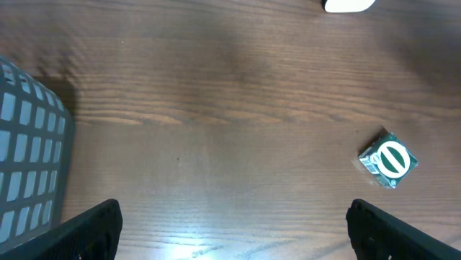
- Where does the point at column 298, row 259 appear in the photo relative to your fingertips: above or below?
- below
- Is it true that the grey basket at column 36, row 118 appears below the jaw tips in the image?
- no
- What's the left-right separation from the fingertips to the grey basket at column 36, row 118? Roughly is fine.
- 0.21 m to the left
